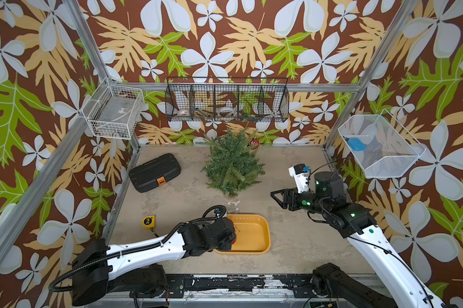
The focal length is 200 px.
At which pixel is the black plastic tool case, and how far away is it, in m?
(149, 175), 1.024 m
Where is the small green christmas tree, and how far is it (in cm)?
(232, 166), 77.3 cm
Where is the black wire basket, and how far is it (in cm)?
(191, 98), 98.1 cm
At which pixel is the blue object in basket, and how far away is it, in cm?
(357, 144), 87.0 cm
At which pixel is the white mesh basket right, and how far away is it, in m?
(389, 151), 0.795 m
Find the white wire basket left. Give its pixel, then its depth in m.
(112, 112), 0.872 m
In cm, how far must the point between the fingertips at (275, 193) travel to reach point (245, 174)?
15.3
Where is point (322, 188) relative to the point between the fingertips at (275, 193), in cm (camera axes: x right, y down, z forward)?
7.8, -3.7, -18.0
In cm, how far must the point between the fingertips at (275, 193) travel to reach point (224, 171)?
20.6
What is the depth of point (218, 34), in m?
0.780
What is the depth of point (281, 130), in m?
1.195
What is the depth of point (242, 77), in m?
0.930
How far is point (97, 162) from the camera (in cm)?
88.6
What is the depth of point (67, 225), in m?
0.700
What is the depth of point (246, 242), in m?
0.845
